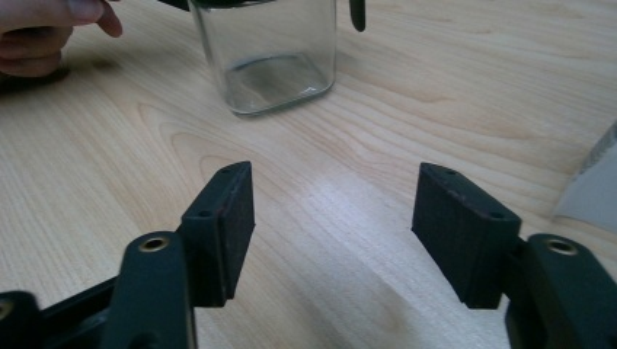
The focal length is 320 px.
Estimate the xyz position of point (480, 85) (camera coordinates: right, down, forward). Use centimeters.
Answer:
(11.0, -5.7, 19.9)

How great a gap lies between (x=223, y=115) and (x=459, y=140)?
137mm

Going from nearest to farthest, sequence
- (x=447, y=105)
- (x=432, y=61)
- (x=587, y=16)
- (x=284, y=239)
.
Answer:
1. (x=284, y=239)
2. (x=447, y=105)
3. (x=432, y=61)
4. (x=587, y=16)

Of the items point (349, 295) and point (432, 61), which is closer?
point (349, 295)

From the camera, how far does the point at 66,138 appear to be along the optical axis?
7.55 inches

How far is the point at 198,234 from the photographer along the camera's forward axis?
6.9 centimetres

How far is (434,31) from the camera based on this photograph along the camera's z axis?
0.814 ft

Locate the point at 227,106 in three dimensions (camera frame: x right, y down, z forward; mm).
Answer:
(-49, -41, 192)

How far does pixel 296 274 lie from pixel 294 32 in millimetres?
117

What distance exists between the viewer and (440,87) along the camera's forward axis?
7.87 inches

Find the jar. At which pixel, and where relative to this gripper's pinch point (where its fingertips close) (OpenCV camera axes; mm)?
[265, 58], offset (-31, -67, 54)

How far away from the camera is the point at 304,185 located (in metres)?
0.16

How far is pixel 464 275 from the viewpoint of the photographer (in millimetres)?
77

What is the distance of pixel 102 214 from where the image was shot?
0.500 feet

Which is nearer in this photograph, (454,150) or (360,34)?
(454,150)

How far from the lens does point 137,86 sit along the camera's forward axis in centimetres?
22.4

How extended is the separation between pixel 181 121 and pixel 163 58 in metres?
0.09

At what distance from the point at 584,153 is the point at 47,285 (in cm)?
25.5
